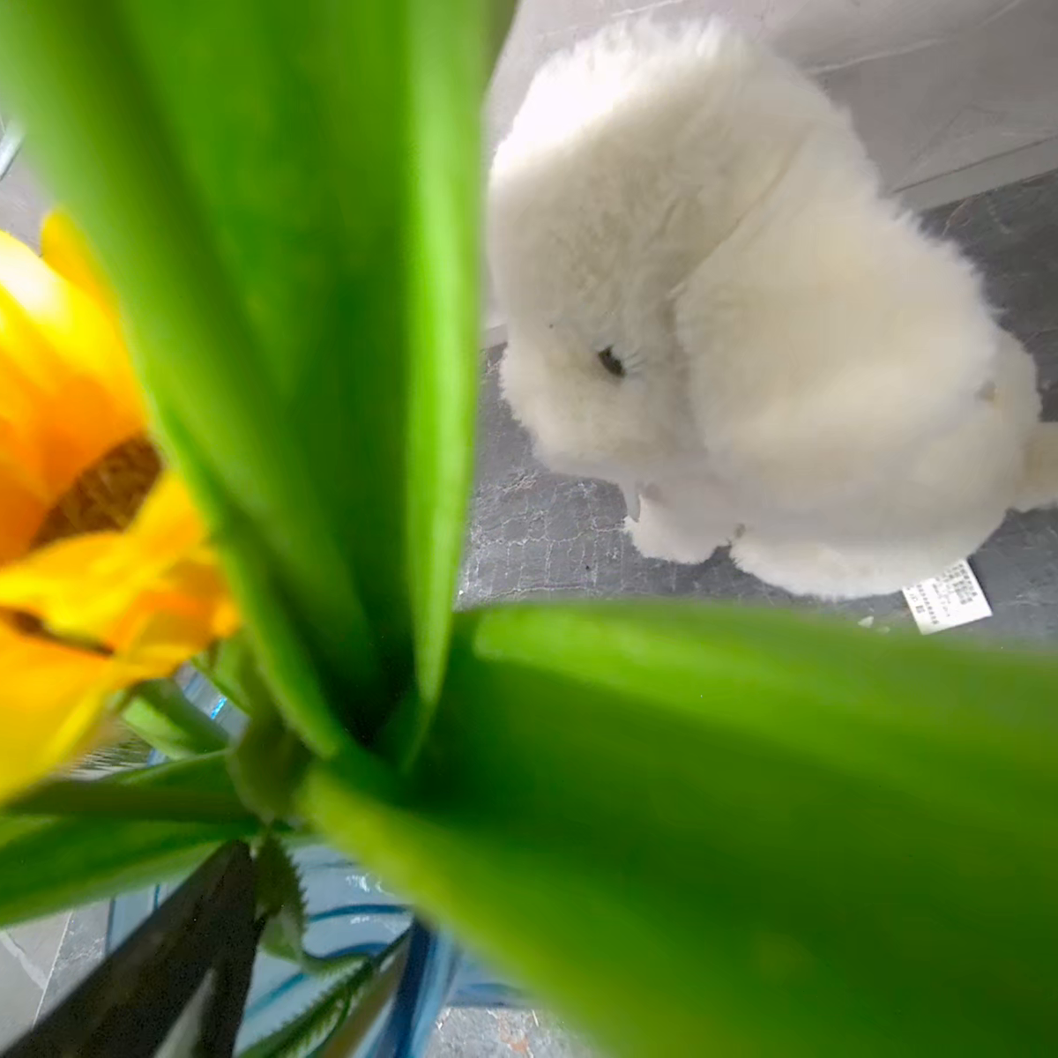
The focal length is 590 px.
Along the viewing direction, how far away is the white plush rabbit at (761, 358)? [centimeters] It's 13.2 cm away.
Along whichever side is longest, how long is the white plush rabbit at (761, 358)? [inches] It's 8.6 in long.
